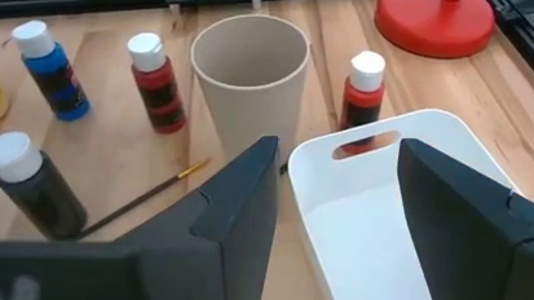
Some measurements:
The black bottle seen at (30, 179), compared to the beige cup, appears on the left side in the image.
The blue bottle seen at (47, 64) is offset from the beige cup seen at (251, 49), in the camera's directions, by 18.4 cm to the left, 1.0 cm down and 2.2 cm forward.
For the beige cup versus the white cap seen at (13, 154) in the camera frame, the vertical direction is up.
The vertical direction in the picture that takes the black bottle seen at (30, 179) to the beige cup is up.
Left/right direction to push the white cap seen at (13, 154) to the beige cup: right.
